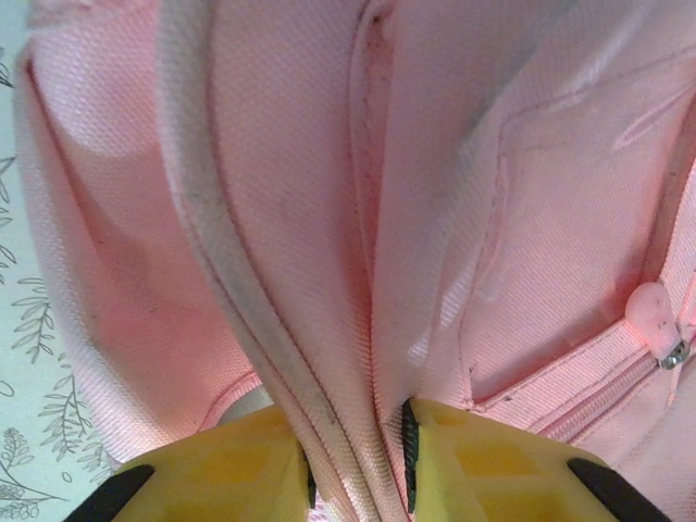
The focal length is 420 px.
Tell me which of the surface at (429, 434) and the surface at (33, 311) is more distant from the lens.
surface at (33, 311)
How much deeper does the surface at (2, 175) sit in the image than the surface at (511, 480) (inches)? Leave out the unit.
2.7
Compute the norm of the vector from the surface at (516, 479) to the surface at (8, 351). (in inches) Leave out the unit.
6.5
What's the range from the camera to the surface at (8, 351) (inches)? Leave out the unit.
5.7
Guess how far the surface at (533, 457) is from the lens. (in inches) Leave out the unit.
2.6
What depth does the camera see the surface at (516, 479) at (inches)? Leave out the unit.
2.4
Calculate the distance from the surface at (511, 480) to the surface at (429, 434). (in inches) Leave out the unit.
0.6
